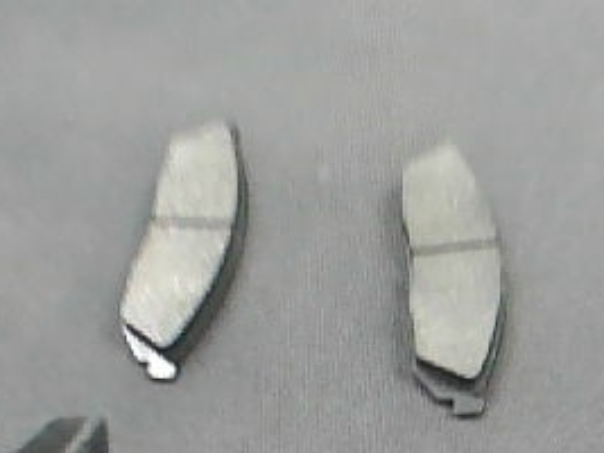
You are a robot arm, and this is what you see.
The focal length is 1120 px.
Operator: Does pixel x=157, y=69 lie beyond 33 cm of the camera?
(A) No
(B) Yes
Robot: (B) Yes
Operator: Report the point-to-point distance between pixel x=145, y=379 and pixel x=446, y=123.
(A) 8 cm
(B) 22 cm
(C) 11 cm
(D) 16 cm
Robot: (D) 16 cm
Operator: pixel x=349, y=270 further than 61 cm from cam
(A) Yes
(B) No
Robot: (B) No
